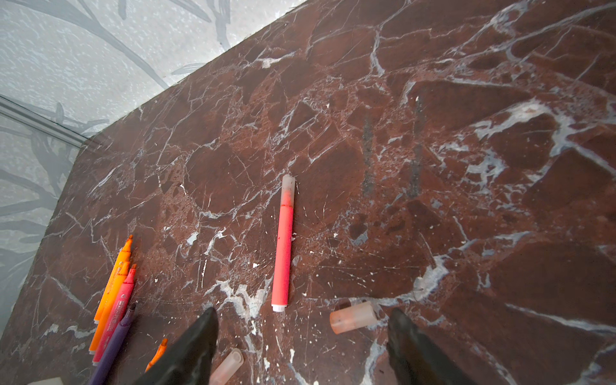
What is the depth value of the finished pen located at (283,246)? Give it in cm. Number only.
Answer: 22.5
How far does the point at (98,332) lie from the point of view of this shot? Give it in cm. Number only.
Answer: 30.5
Is it the case that the point at (377,310) is closer to the camera than the point at (74,368)? Answer yes or no.
Answer: Yes
Please tell me whether the point at (501,66) or the point at (98,287) is farther from the camera.
Answer: point at (98,287)
Is the point at (141,120) at less than 40 cm from the camera? Answer yes or no.
Answer: No
